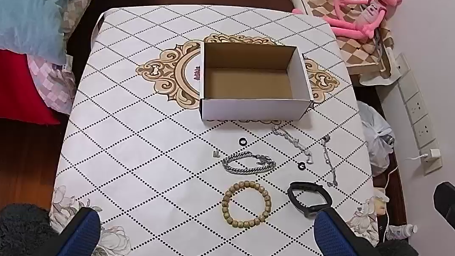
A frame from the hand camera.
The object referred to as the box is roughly one hundred ninety-six millimetres long.
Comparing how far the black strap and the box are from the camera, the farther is the box.
